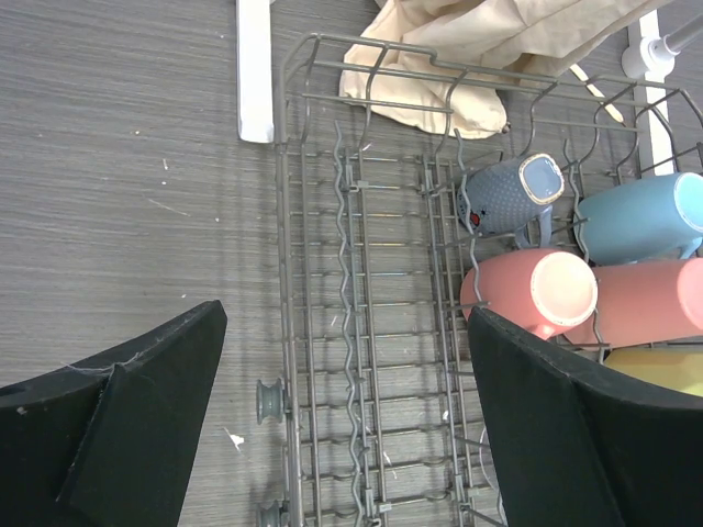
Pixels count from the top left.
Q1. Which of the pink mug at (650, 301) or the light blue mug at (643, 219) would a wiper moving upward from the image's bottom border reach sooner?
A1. the pink mug

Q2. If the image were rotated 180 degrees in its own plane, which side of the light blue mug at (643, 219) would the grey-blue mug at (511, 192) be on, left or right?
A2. right

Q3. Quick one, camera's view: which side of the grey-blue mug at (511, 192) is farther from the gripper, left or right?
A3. right

